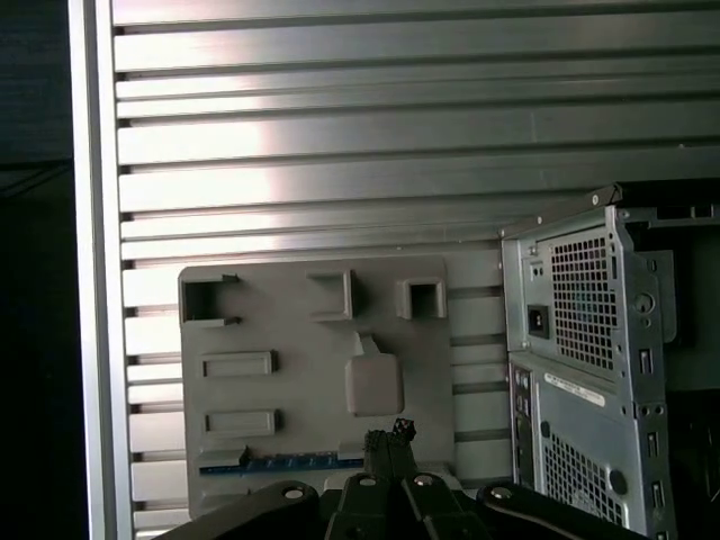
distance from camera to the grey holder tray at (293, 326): 14.3 inches.
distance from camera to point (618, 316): 8.3 inches.
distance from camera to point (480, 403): 14.6 inches.
